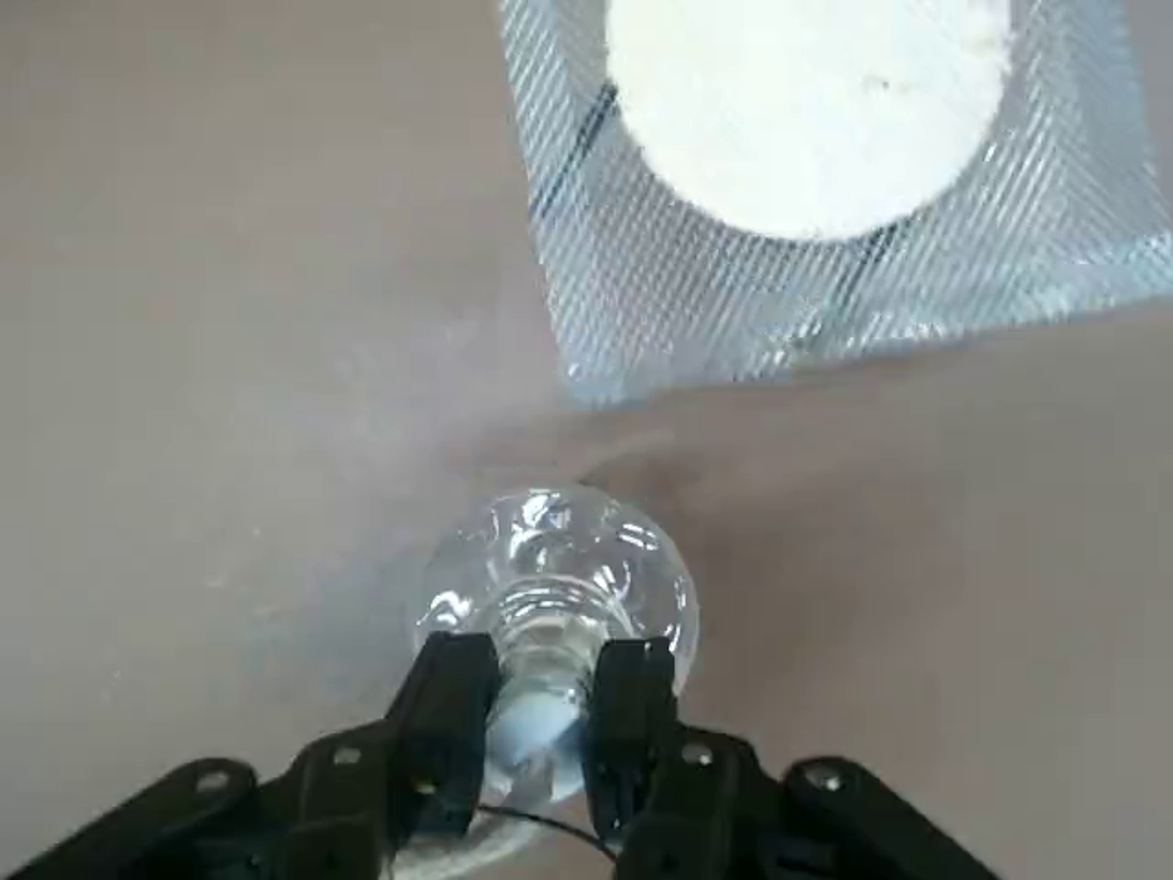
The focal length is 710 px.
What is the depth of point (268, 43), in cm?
27.0
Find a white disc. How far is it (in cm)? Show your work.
Pixel: (809, 101)
Opposite edges: (622, 121), (992, 121)
Apparent size = 992 − 622 = 370 px
Real size ≈ 7.7 cm
Depth = focal length × real size ÷ apparent size = 710 × 7.7 ÷ 370 = 14.8 cm
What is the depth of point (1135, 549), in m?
0.28
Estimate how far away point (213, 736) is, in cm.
28.4
